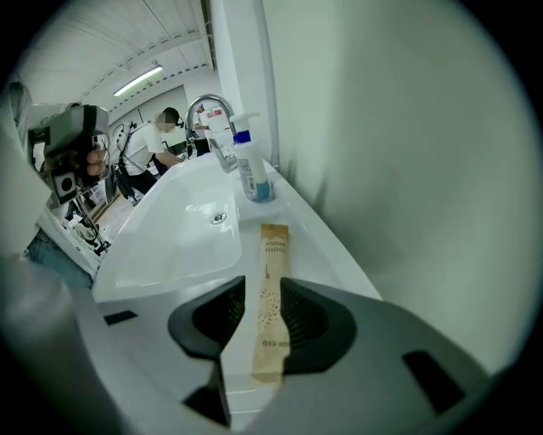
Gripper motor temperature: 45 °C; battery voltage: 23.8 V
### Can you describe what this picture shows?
A gripper is held over a white sink with a long tan packet and a pump bottle beside the basin, while people are in the room behind.

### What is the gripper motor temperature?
45 °C

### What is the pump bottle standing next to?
The sink basin.

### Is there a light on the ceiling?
Yes, there is.

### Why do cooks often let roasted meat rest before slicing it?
So it keeps more of its juices.

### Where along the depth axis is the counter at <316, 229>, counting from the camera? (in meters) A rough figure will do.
0.18 meters

